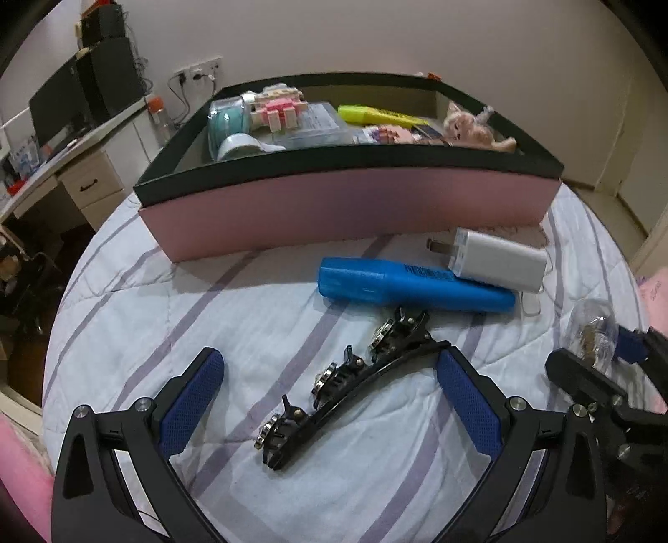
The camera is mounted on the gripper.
what's the gap in depth from the point at (x=286, y=371) to the point at (x=414, y=216)
Report lengths in cm.
=> 3.6
I need to know which of the point at (x=352, y=67) and the point at (x=182, y=277) is farther from the camera.
=> point at (x=352, y=67)
What is the distance between the point at (x=424, y=328) and the point at (x=286, y=371), measured point to point in cm?
=> 6.2
Distance of the point at (x=414, y=216) relative to the point at (x=286, y=284) in cm?
=> 8.0
Is the point at (x=424, y=328) further back in the scene than the point at (x=286, y=284)? Write 1 for yes and 0 for no.
=> 0
The point at (x=262, y=151) is how far from the camera in cm?
=> 11.8
How far off is the point at (x=182, y=277) from the point at (x=352, y=67) in cm?
=> 125.4
